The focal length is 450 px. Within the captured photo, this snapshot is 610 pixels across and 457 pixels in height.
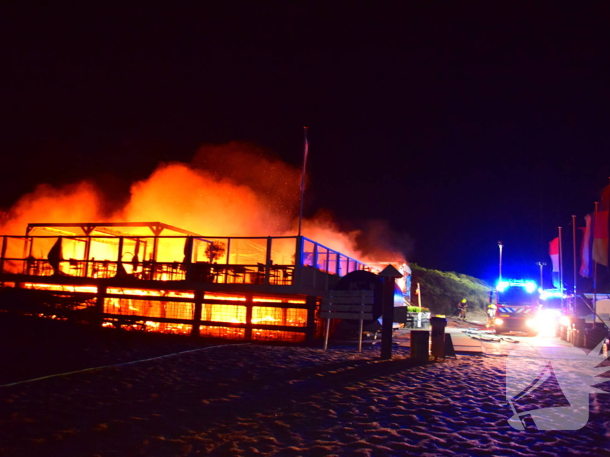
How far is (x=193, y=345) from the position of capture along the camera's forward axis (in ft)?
40.0

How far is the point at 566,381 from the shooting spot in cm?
912

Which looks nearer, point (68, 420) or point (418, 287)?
point (68, 420)

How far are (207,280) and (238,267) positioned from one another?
106cm

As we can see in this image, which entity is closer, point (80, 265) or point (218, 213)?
point (80, 265)

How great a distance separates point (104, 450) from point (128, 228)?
2172cm

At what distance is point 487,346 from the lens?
627 inches

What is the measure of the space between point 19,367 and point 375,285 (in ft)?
32.6

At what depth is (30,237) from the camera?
17709 mm

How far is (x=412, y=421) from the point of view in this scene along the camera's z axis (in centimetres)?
573

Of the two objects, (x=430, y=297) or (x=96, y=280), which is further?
(x=430, y=297)

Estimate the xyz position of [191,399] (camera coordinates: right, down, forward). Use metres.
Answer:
(-1.65, 2.49, 6.57)

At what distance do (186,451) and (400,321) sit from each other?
46.5 feet

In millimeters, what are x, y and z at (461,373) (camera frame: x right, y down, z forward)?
(3370, 3138, 9617)

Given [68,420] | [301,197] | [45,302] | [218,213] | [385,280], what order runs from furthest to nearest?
[218,213] > [301,197] > [45,302] > [385,280] > [68,420]

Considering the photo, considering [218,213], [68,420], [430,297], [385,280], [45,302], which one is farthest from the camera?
[430,297]

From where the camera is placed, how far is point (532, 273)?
6335 centimetres

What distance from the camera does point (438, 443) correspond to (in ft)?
16.0

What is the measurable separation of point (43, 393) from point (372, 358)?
737cm

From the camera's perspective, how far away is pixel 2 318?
1410 centimetres

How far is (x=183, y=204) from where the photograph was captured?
103 feet

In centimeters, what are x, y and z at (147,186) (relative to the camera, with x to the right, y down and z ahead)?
(-1118, -300, 3231)

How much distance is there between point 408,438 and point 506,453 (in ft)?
3.34
